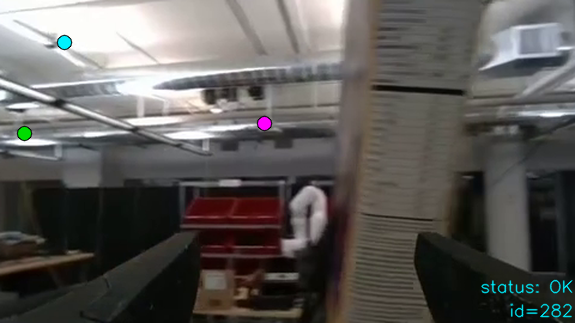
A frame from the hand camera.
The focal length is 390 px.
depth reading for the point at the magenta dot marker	5.03 metres
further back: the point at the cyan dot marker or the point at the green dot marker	the point at the green dot marker
